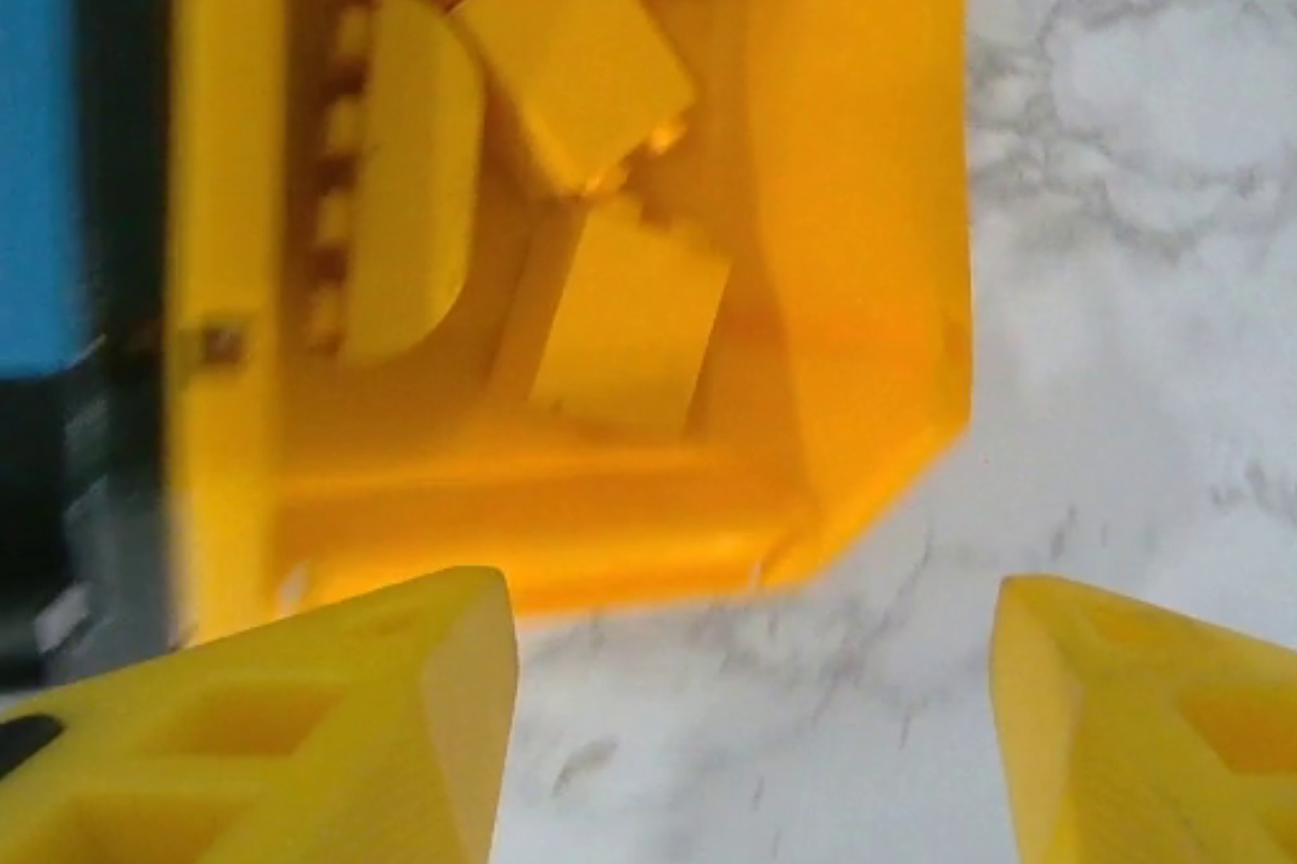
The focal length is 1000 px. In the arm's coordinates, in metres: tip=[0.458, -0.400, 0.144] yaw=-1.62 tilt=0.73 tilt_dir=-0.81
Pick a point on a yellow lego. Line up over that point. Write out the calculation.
Yellow lego: pixel (615, 304)
Where the gripper would land: (442, 455)
Gap right in the picture: about 0.027 m
Gap up in the picture: about 0.030 m
Picture right, in the arm's axes = (cos(yaw), sin(yaw)) = (cos(-1.62), sin(-1.62)) = (-0.049, -0.999)
Picture up, in the arm's axes = (-sin(yaw), cos(yaw)) = (0.999, -0.049)
Move = gap right * picture right + gap up * picture up = 0.027 * (-0.049, -0.999) + 0.030 * (0.999, -0.049) = (0.029, -0.028) m
Target = tip + move = (0.458, -0.400) + (0.029, -0.028) = (0.487, -0.428) m
Length of the move = sqrt(0.029^2 + (-0.028)^2) = 0.040 m
Lined up before moving (within 0.02 m)? 0.040 >= 0.02, so no
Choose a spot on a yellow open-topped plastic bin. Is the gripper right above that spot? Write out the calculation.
Yellow open-topped plastic bin: pixel (327, 482)
Where the gripper would land: (442, 455)
Gap right in the picture: about -0.021 m
Gap up in the picture: about -0.004 m
Picture right, in the arm's axes = (cos(yaw), sin(yaw)) = (cos(-1.62), sin(-1.62)) = (-0.049, -0.999)
Picture up, in the arm's axes = (-sin(yaw), cos(yaw)) = (0.999, -0.049)
Move = gap right * picture right + gap up * picture up = -0.021 * (-0.049, -0.999) + (-0.004) * (0.999, -0.049) = (-0.003, 0.021) m
Target = tip + move = (0.458, -0.400) + (-0.003, 0.021) = (0.455, -0.379) m
Length of the move = sqrt((-0.003)^2 + 0.021^2) = 0.021 m
Lined up (within 0.02 m)? 0.021 >= 0.02, so no
